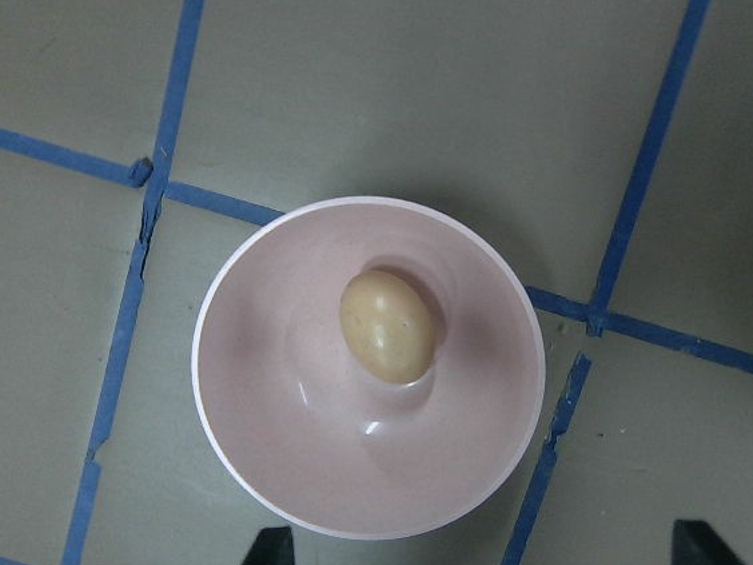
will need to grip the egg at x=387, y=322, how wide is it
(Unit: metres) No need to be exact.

0.04 m

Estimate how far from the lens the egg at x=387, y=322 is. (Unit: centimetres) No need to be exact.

28 cm

